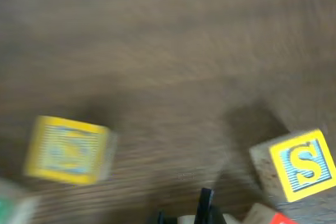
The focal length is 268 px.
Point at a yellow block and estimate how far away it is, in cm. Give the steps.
Location: (68, 149)
Endpoints: (64, 182), (77, 120)
Size in the image = √((77 - 64)² + (182 - 120)²) = 63 px
Real size ≈ 3.1 cm
Distance from the camera = focal length × real size / size in the image = 268 × 3.1 / 63 = 13.2 cm
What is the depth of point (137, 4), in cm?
17.6
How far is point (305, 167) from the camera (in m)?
0.138
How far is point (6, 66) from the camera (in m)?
0.168
